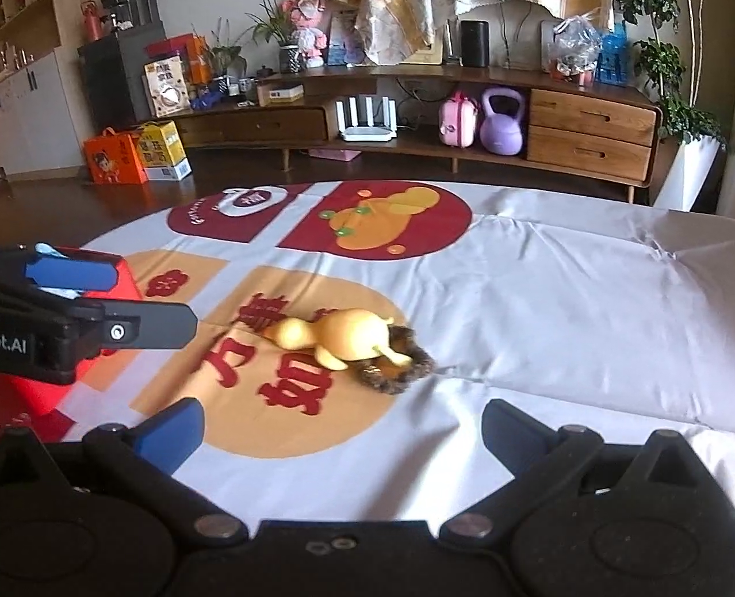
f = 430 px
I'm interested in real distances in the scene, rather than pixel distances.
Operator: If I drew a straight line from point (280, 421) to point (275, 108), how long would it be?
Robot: 1.77 m
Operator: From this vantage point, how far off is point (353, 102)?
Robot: 1.79 m
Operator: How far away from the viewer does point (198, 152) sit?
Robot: 2.25 m
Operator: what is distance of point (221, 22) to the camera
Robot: 1.89 m
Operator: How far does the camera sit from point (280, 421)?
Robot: 0.31 m
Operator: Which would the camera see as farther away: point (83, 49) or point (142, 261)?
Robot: point (83, 49)
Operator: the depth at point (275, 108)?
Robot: 1.77 m
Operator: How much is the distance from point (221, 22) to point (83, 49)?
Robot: 0.90 m
